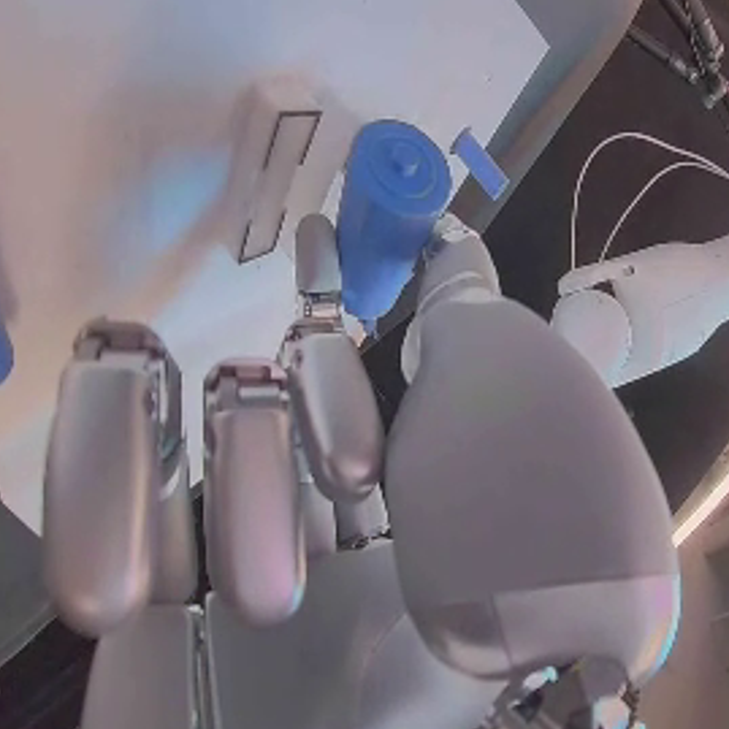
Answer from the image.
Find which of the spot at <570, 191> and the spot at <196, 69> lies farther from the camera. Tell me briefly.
That's the spot at <570, 191>.
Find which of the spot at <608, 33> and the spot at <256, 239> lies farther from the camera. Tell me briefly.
That's the spot at <608, 33>.
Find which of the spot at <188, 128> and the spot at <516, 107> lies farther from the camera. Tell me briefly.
That's the spot at <516, 107>.
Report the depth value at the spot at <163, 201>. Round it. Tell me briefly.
Estimated at 10 cm.
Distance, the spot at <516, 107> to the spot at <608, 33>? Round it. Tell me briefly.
roughly 27 cm
